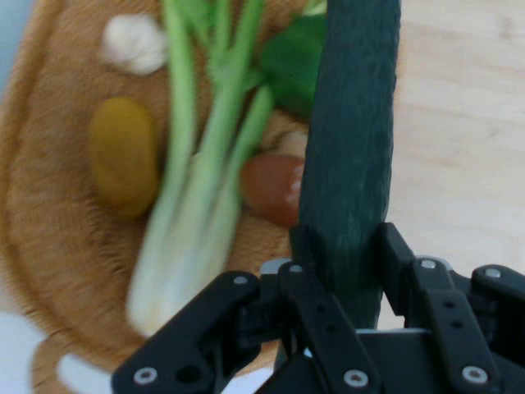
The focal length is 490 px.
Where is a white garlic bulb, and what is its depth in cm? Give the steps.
Pixel: (131, 43)
Opposite edges: (102, 44), (166, 44)
Span in the image = 166 - 102 = 64 px
Actual span ~ 4.7 cm
Depth = focal length * actual span / span in the image = 490 * 4.7 / 64 = 36.0 cm
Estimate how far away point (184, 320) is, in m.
0.125
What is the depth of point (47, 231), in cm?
38.4
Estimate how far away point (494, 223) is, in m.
0.408
